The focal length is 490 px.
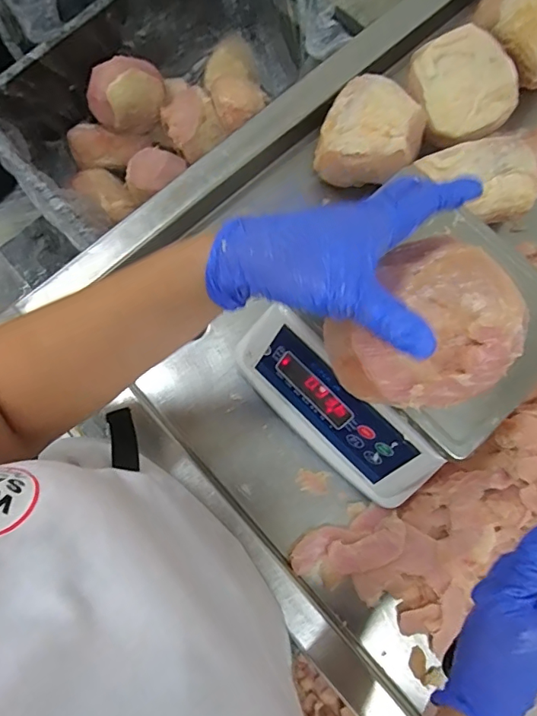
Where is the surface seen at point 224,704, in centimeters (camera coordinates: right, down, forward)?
(-1.9, 14.8, 20.8)

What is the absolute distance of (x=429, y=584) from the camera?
1.564 feet

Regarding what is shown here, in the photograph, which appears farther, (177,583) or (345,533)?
(345,533)

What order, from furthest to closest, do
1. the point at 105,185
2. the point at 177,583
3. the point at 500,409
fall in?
the point at 105,185
the point at 500,409
the point at 177,583

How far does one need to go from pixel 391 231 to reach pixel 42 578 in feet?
0.806

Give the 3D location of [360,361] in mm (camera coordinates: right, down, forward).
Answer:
(62, 2, 324)

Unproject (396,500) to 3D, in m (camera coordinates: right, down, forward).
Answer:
(0.126, 0.140, 0.476)

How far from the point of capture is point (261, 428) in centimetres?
52.9

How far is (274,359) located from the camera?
0.473 meters

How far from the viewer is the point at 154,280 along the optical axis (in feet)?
0.942

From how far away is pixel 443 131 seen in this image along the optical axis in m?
0.560

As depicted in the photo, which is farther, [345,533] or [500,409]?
[345,533]

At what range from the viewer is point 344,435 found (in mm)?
463

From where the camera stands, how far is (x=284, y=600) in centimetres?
45.0

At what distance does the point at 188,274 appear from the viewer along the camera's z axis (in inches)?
11.14

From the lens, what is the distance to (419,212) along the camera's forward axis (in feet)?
0.937

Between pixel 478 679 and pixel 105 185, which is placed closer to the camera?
pixel 478 679

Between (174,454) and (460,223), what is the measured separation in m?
0.342

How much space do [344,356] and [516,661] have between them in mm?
219

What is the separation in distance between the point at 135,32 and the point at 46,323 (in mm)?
724

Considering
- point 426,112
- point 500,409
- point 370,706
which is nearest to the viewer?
point 500,409

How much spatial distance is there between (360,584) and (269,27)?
0.893 meters

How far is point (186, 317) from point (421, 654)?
413 millimetres
